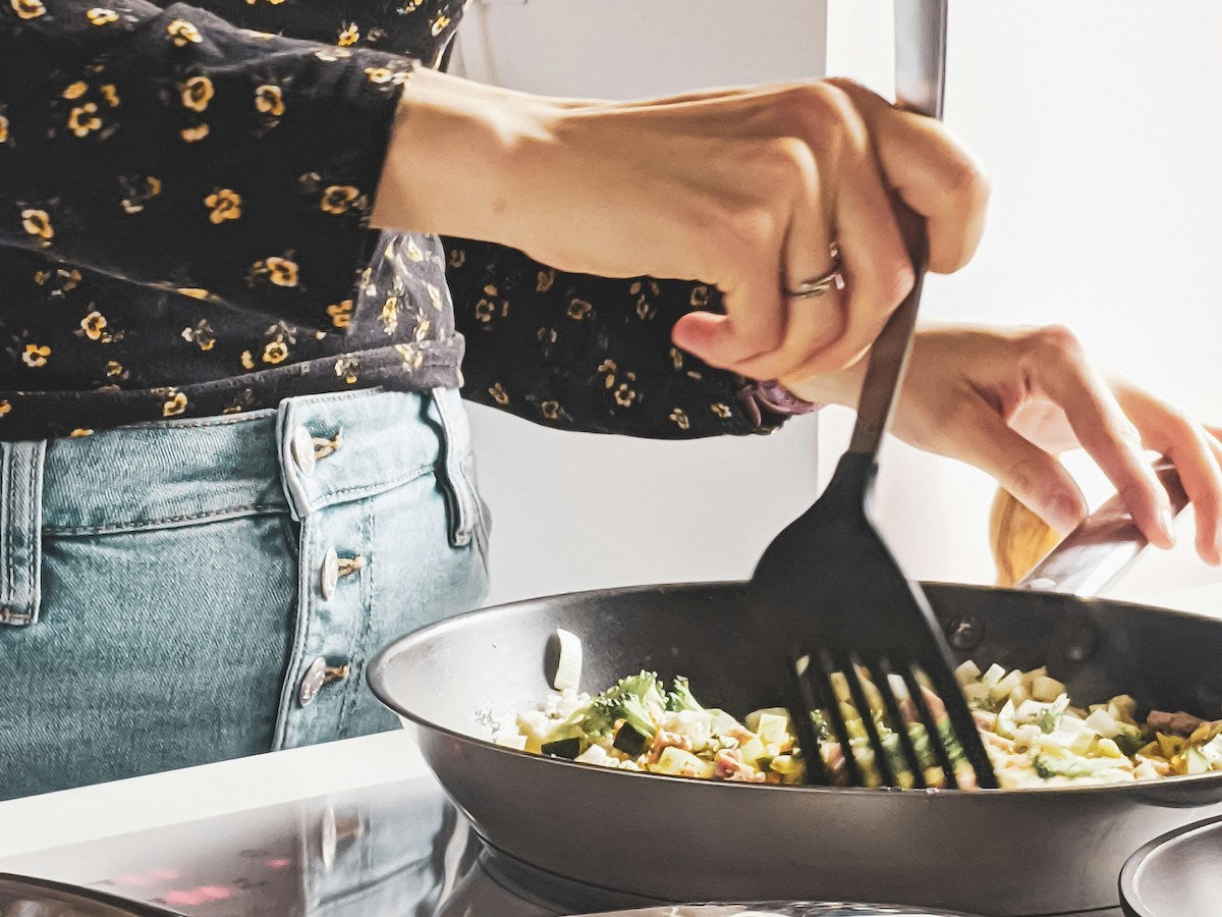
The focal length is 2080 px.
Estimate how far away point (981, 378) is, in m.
0.854
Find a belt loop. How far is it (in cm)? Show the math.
Pixel: (456, 465)
Edges: (448, 389), (465, 544)
Apparent size = sqrt((465 - 448)**2 + (544 - 389)**2) = 156 px
Actual size ~ 6.6 cm
Depth = focal length * actual size / apparent size = 2080 * 6.6 / 156 = 88.0 cm
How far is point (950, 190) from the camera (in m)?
0.592
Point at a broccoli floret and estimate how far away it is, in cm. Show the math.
Pixel: (625, 705)
Edges: (581, 726), (661, 690)
Apparent size = sqrt((661 - 581)**2 + (726 - 690)**2) = 88 px
Actual size ~ 2.7 cm
Depth = focal length * actual size / apparent size = 2080 * 2.7 / 88 = 63.8 cm
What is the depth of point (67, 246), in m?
0.632
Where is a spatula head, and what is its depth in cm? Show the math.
Pixel: (861, 646)
Edges: (804, 514), (922, 783)
Apparent size = sqrt((922 - 804)**2 + (783 - 514)**2) = 294 px
Actual size ~ 8.7 cm
Depth = focal length * actual size / apparent size = 2080 * 8.7 / 294 = 61.6 cm
